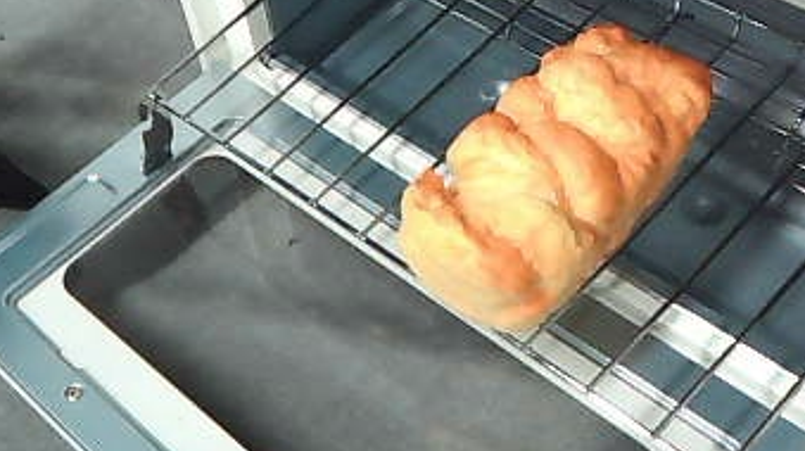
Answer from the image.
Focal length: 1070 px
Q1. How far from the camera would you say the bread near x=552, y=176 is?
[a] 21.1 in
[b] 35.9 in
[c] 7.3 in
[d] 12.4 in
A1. d

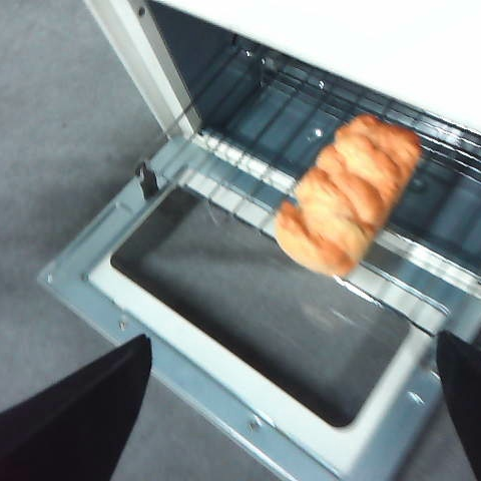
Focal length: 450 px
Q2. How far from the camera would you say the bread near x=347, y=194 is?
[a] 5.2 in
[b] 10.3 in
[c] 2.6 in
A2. b

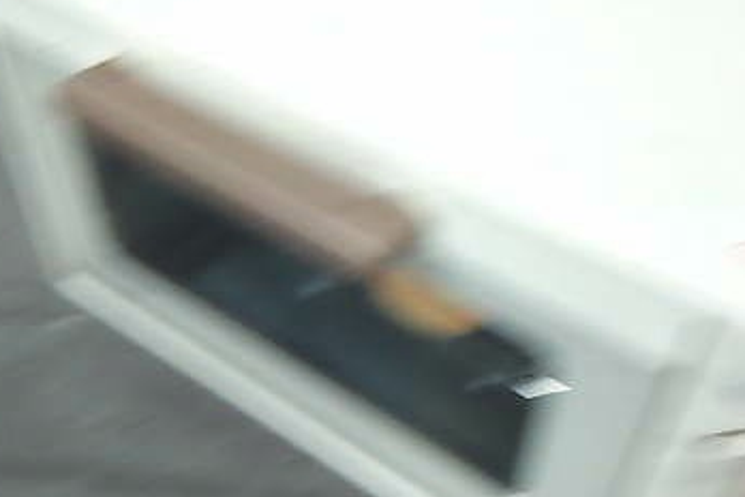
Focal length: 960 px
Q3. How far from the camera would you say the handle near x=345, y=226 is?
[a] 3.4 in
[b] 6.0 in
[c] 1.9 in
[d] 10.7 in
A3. d

